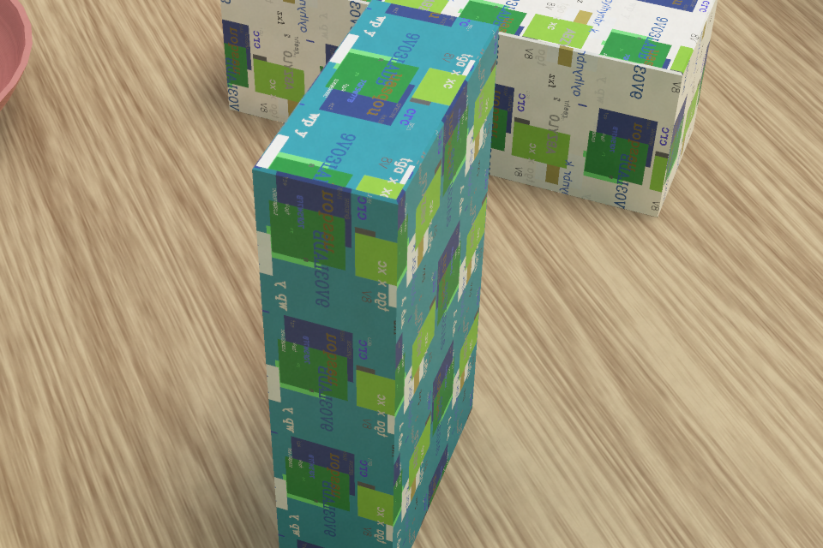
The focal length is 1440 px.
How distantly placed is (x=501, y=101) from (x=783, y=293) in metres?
0.139

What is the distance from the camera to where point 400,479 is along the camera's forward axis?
0.439m

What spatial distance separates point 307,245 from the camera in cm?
37.7

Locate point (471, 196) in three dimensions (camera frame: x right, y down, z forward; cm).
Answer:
(1.8, -2.4, 43.7)

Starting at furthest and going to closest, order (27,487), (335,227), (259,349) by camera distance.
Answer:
(259,349) → (27,487) → (335,227)

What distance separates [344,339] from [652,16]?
25.9cm

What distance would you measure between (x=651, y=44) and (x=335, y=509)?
0.787 ft

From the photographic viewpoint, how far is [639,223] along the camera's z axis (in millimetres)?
608

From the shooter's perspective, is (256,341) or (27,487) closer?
(27,487)

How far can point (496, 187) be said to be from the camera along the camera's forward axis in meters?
0.625

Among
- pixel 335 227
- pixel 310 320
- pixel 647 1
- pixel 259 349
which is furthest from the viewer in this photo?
pixel 647 1

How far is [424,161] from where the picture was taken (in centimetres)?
37.2

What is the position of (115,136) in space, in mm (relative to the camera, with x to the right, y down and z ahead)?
(-133, -62, 646)

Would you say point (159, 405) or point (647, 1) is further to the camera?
point (647, 1)

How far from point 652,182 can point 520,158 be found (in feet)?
0.189

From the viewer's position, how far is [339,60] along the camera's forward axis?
15.81 inches

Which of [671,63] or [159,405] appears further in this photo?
[671,63]

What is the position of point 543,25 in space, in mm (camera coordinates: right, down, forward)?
(53, -101, 585)

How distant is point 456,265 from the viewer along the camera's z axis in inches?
17.37

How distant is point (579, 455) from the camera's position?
0.514 m

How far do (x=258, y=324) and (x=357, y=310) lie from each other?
0.179 meters

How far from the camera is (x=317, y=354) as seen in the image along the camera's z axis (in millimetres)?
404
